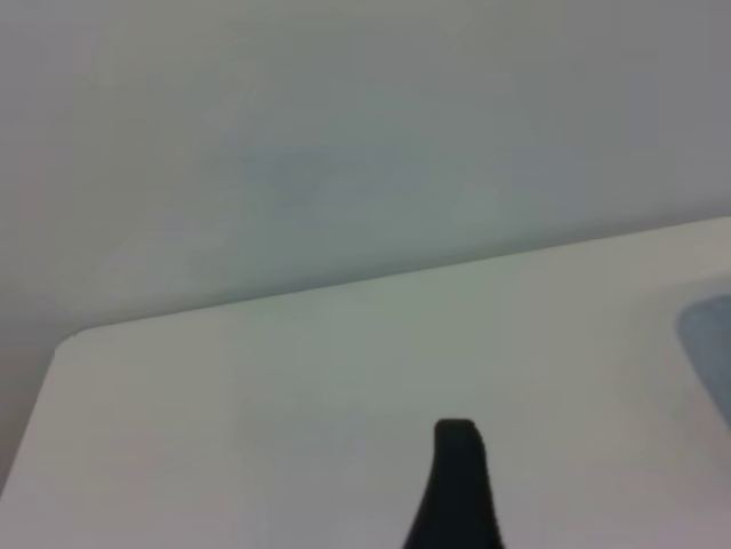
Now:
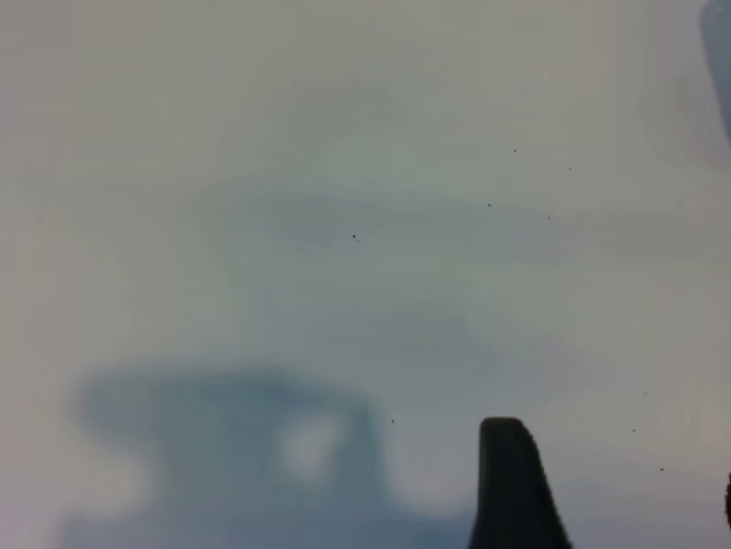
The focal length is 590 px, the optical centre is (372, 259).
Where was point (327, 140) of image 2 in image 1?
out of view
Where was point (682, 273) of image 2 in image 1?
out of view
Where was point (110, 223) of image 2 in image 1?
out of view
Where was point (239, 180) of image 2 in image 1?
out of view
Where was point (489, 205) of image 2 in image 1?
out of view
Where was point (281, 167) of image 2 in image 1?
out of view
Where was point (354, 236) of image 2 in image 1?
out of view
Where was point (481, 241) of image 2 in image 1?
out of view
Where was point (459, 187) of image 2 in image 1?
out of view
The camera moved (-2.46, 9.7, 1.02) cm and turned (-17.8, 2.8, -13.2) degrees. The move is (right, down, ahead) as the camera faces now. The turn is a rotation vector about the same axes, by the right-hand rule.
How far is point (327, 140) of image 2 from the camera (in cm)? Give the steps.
Match in image 1: out of view, so can't triangulate
Depth by eye ≈ 27.4 cm
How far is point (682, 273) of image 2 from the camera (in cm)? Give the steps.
Match in image 1: out of view, so can't triangulate
Depth by eye ≈ 26.9 cm
